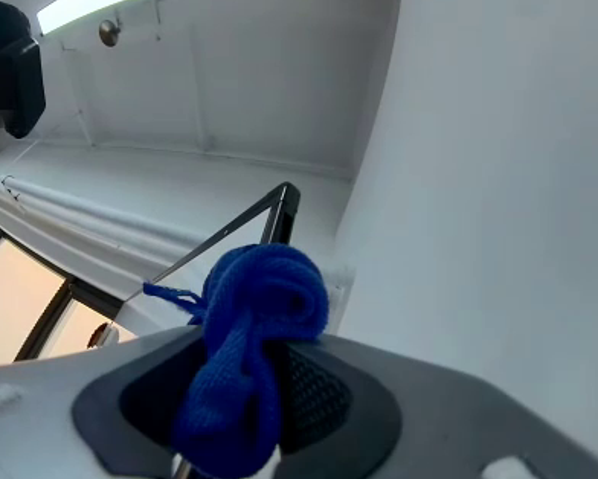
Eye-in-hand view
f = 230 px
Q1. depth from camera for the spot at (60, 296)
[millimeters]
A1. 1262

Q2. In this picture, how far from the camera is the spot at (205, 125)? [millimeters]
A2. 1774

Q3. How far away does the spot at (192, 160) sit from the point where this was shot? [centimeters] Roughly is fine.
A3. 180

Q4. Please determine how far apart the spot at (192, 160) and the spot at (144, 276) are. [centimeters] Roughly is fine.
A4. 110

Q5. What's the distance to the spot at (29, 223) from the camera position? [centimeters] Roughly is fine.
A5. 129

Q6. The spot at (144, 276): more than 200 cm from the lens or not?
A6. No.

